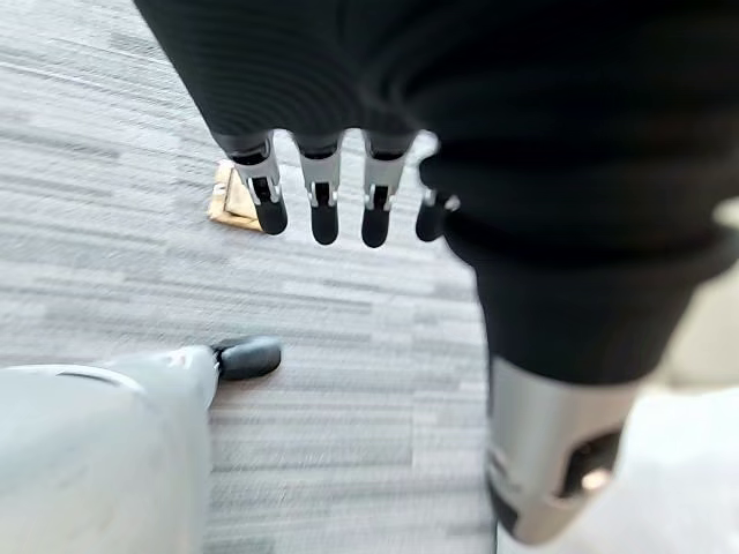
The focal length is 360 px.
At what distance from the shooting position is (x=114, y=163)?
1.902 feet

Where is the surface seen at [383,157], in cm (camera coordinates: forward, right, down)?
(12.1, 0.2, -4.7)

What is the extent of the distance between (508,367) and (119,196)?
69.1 centimetres

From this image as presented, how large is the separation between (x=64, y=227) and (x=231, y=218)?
0.23 meters

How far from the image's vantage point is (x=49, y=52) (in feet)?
1.86

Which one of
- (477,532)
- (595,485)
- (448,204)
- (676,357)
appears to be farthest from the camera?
(477,532)

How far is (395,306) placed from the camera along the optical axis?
0.74 meters

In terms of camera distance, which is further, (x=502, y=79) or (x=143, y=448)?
(x=143, y=448)

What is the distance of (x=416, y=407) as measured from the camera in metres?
0.73

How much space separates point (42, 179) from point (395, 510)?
0.80 m

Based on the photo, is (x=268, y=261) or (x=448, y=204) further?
(x=268, y=261)

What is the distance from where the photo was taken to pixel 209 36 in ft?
0.21

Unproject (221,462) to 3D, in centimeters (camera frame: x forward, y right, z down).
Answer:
(57.3, -24.8, 26.2)

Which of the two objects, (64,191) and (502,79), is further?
(64,191)

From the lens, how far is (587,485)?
9.1 cm

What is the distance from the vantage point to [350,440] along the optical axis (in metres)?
0.66

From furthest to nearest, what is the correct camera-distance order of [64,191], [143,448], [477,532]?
[477,532]
[64,191]
[143,448]

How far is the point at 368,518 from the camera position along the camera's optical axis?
2.151 feet

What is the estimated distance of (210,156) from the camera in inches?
25.20

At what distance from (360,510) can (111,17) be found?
96.4cm

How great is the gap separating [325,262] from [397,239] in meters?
0.17

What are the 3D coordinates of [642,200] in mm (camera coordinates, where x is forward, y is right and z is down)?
(45, 33, -12)

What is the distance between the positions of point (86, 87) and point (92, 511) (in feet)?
2.35
